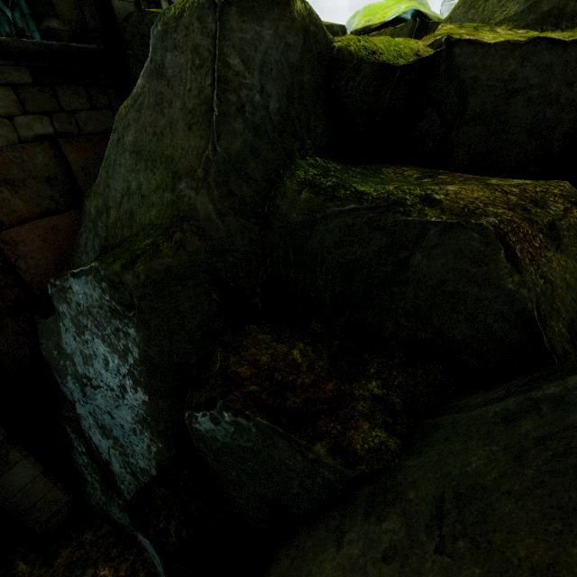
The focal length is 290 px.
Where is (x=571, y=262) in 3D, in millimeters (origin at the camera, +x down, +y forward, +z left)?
(-164, 1843, -1805)

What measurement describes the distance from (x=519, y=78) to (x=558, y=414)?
10.2ft

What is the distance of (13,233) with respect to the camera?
3496 millimetres

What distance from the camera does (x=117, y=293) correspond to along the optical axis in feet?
7.11

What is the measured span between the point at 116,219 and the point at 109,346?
1.27 metres

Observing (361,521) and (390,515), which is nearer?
(390,515)

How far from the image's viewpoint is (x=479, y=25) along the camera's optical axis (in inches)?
118

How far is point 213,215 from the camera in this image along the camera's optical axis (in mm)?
2244

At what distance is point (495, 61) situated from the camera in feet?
8.59

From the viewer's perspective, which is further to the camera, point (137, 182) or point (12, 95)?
point (12, 95)

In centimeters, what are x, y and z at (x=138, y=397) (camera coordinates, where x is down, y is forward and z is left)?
(97, 258, 134)

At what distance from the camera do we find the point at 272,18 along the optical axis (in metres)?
2.04

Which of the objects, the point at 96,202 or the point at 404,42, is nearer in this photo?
the point at 404,42

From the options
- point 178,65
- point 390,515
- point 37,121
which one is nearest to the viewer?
point 390,515

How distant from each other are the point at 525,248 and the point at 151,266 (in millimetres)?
2447

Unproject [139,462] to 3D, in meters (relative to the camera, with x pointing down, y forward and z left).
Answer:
(1.94, 3.20, 1.66)

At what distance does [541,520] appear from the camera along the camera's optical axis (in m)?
0.82

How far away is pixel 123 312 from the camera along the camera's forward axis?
87.7 inches

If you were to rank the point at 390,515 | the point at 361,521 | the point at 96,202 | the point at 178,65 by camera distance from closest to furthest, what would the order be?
the point at 390,515
the point at 361,521
the point at 178,65
the point at 96,202

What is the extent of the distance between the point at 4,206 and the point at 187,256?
2.94 metres

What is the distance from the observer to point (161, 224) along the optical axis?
7.84 feet

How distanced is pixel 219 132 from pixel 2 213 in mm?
3176

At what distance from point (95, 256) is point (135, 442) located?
2.09 m
